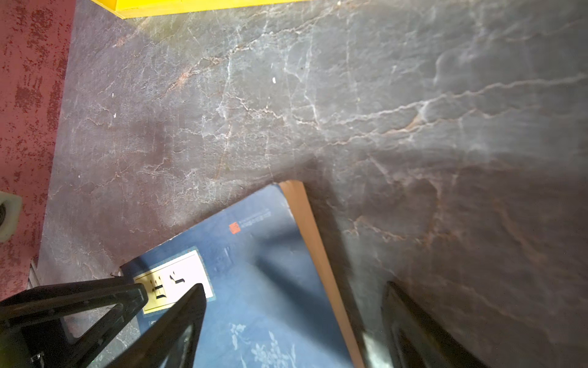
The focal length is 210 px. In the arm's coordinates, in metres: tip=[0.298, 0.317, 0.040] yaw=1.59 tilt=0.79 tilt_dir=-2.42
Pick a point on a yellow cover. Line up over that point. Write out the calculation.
Yellow cover: at (131, 12)
Going straight down, the gripper lands at: (298, 290)
Error right in the picture: about -0.217 m
Error up in the picture: about 0.245 m
Picture right, in the arm's axes = (cos(yaw), sin(yaw)) = (cos(1.59), sin(1.59)) = (-0.019, 1.000)
Picture up, in the arm's axes = (-sin(yaw), cos(yaw)) = (-1.000, -0.019)
Move = error right * picture right + error up * picture up = -0.217 * (-0.019, 1.000) + 0.245 * (-1.000, -0.019) = (-0.241, -0.222) m
Goal = tip + move = (0.298, 0.317) + (-0.241, -0.222) = (0.057, 0.095) m
Distance to move = sqrt((-0.241)^2 + (-0.222)^2) = 0.328 m
Lined up to begin with (within 0.02 m)? 0.328 >= 0.02, so no
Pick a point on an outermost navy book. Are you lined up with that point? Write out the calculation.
Outermost navy book: at (276, 320)
Going straight down, the gripper lands at: (298, 290)
Error right in the picture: about -0.015 m
Error up in the picture: about -0.018 m
Picture right, in the arm's axes = (cos(yaw), sin(yaw)) = (cos(1.59), sin(1.59)) = (-0.019, 1.000)
Picture up, in the arm's axes = (-sin(yaw), cos(yaw)) = (-1.000, -0.019)
Move = error right * picture right + error up * picture up = -0.015 * (-0.019, 1.000) + (-0.018) * (-1.000, -0.019) = (0.018, -0.015) m
Goal = tip + move = (0.298, 0.317) + (0.018, -0.015) = (0.316, 0.302) m
Distance to move = sqrt(0.018^2 + (-0.015)^2) = 0.023 m
Lined up (within 0.02 m)? 0.023 >= 0.02, so no
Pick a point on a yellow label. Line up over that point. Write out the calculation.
Yellow label: at (166, 281)
Going straight down, the gripper lands at: (298, 290)
Error right in the picture: about -0.112 m
Error up in the picture: about -0.015 m, after correcting for the viewing angle (in raw pixels, the point is above the landing spot)
Picture right, in the arm's axes = (cos(yaw), sin(yaw)) = (cos(1.59), sin(1.59)) = (-0.019, 1.000)
Picture up, in the arm's axes = (-sin(yaw), cos(yaw)) = (-1.000, -0.019)
Move = error right * picture right + error up * picture up = -0.112 * (-0.019, 1.000) + (-0.015) * (-1.000, -0.019) = (0.017, -0.112) m
Goal = tip + move = (0.298, 0.317) + (0.017, -0.112) = (0.315, 0.205) m
Distance to move = sqrt(0.017^2 + (-0.112)^2) = 0.113 m
Lined up to begin with (within 0.02 m)? 0.113 >= 0.02, so no
